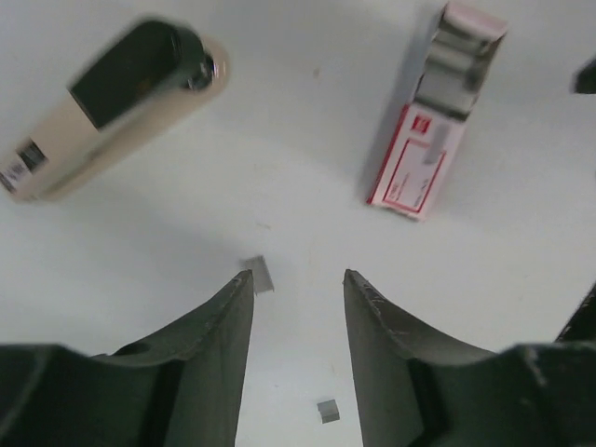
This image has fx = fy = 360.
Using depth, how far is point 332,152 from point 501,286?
15.3 cm
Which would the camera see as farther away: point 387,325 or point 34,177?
point 34,177
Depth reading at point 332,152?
23.4 cm
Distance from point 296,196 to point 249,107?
6.4 cm
